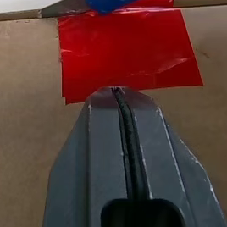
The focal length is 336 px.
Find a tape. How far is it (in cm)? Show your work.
Location: (127, 52)
Opposite edges: (60, 56), (189, 38)
Size in the image = sqrt((189 - 60)**2 + (56 - 38)**2) = 130 px
Physical size ~ 4.9 cm
Depth = focal length * physical size / size in the image = 336 * 4.9 / 130 = 12.7 cm
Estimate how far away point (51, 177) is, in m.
0.066
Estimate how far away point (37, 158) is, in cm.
9.5
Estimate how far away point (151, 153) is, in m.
0.063
